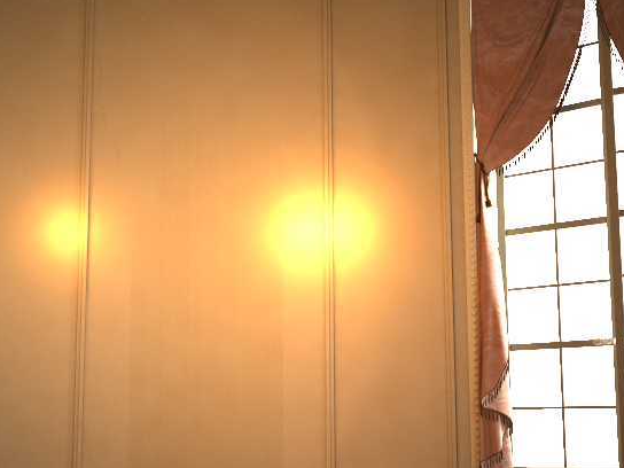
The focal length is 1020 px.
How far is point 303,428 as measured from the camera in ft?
17.9

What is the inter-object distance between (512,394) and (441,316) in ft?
1.84

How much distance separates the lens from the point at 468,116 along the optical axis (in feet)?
18.0

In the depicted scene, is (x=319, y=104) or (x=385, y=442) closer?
(x=385, y=442)

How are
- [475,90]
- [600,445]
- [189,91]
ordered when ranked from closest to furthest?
[600,445] < [475,90] < [189,91]

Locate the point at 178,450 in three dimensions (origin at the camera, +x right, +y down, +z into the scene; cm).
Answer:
(-73, 118, 548)

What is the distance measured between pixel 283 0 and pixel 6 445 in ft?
9.64

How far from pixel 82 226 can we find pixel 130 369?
2.76 ft

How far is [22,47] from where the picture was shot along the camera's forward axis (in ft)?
18.9

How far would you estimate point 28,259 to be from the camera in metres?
5.54

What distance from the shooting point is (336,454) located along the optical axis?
17.7ft

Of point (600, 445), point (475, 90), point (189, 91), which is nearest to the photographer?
point (600, 445)

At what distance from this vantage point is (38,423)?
17.7ft

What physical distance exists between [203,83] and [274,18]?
1.82 feet

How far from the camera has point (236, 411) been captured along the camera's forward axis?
551 centimetres

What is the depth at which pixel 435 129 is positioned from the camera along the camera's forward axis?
5553 mm

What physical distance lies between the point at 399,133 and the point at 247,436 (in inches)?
72.9

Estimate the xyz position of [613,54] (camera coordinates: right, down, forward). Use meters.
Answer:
(1.49, -0.89, 5.14)

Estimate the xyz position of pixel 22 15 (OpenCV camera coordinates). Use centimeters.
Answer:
(-165, -124, 579)

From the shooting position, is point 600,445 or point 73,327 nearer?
point 600,445

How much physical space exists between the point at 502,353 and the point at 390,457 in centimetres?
83

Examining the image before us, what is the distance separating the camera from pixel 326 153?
5693 millimetres

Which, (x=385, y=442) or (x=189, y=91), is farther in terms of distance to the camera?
(x=189, y=91)
